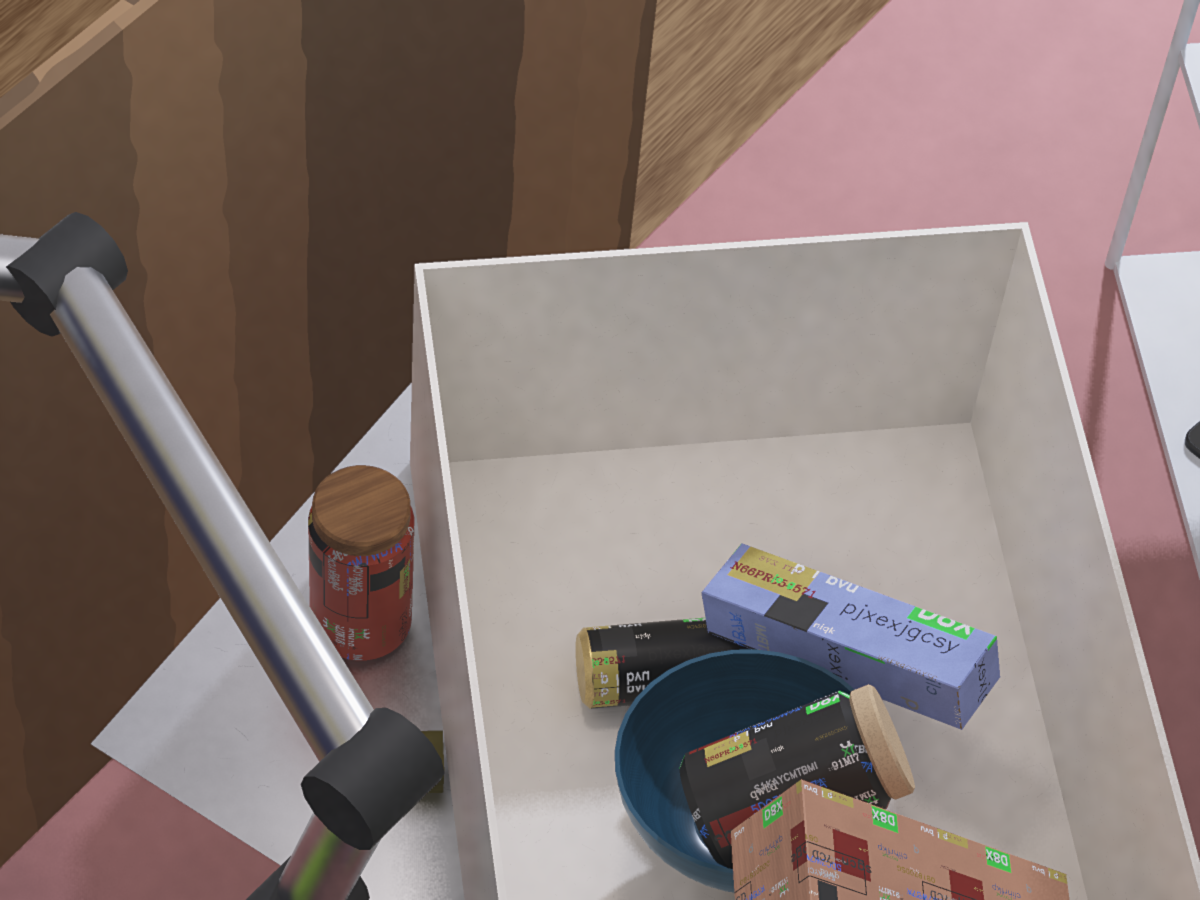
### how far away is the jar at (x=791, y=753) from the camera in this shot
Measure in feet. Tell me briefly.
6.4 feet.

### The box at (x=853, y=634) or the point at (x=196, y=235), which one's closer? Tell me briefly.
The box at (x=853, y=634) is closer.

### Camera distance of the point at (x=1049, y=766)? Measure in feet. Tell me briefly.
Roughly 7.0 feet from the viewpoint.

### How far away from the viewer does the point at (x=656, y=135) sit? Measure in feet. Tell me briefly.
Looks like 11.4 feet.

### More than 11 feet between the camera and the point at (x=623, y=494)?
No.

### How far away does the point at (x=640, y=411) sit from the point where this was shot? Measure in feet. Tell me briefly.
About 7.3 feet from the camera.

